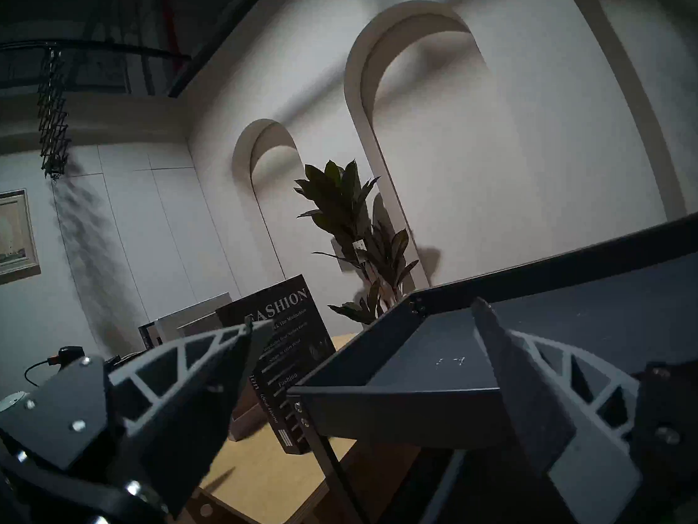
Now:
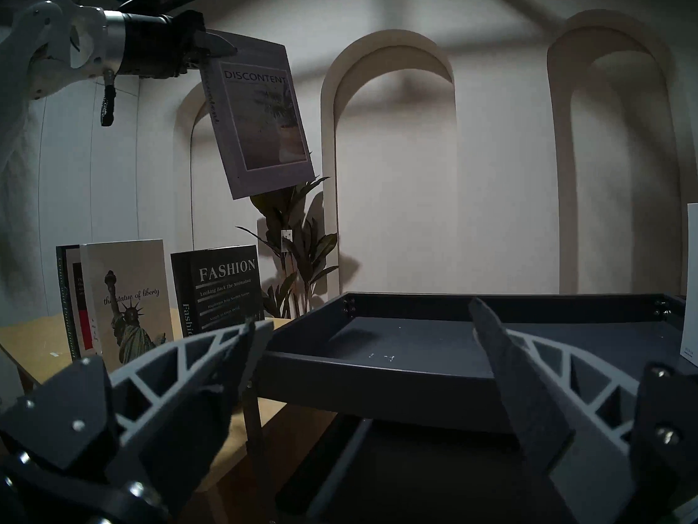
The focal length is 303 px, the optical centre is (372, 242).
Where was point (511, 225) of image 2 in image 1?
[590, 157]
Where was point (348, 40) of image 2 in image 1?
[352, 37]
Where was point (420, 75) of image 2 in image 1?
[436, 39]
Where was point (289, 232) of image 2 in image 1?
[360, 242]
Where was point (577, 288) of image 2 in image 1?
[684, 203]
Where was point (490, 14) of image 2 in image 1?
out of view
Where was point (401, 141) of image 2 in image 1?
[440, 113]
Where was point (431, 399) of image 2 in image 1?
[490, 418]
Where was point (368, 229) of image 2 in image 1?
[437, 213]
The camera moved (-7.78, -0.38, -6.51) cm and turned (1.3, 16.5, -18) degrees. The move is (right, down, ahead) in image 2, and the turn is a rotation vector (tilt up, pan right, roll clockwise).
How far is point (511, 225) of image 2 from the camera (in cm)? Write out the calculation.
In image 1: (590, 157)
Lens distortion: too large to triangulate
Estimated depth ≈ 153.4 cm
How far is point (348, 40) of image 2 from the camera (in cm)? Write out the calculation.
In image 1: (352, 37)
Lens distortion: too large to triangulate
Estimated depth ≈ 173.7 cm
